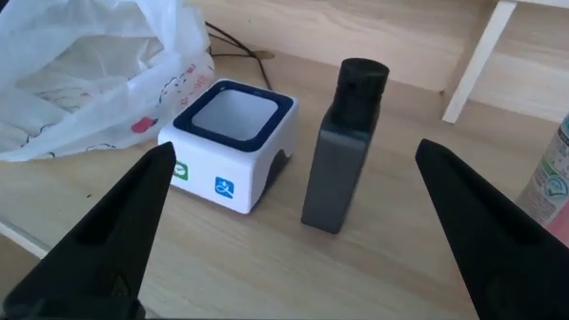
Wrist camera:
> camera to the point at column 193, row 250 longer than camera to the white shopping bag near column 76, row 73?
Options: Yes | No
No
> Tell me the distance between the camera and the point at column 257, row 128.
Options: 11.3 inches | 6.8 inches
11.3 inches
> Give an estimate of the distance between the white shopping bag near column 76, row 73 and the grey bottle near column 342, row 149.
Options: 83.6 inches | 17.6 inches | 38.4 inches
17.6 inches
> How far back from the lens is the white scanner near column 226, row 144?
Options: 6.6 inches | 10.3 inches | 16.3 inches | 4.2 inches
10.3 inches
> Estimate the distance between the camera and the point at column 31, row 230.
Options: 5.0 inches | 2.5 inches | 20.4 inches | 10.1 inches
10.1 inches
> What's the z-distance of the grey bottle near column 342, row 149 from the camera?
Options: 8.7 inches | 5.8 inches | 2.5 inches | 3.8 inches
8.7 inches
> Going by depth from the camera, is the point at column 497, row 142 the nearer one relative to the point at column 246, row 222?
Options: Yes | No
No
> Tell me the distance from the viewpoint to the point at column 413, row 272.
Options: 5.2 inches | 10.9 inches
10.9 inches
